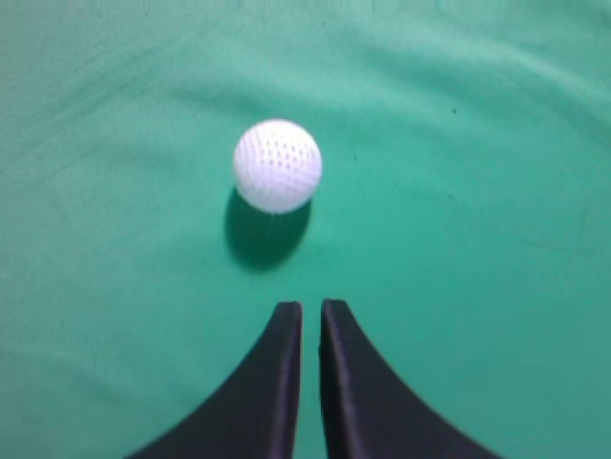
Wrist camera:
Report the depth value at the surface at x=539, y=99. 9.1 inches
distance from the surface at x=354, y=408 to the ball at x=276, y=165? 5.1 inches
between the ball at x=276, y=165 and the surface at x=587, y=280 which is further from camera The surface at x=587, y=280
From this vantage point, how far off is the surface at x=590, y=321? 8.8 inches
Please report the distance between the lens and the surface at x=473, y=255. 8.9 inches
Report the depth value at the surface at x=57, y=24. 9.4 inches
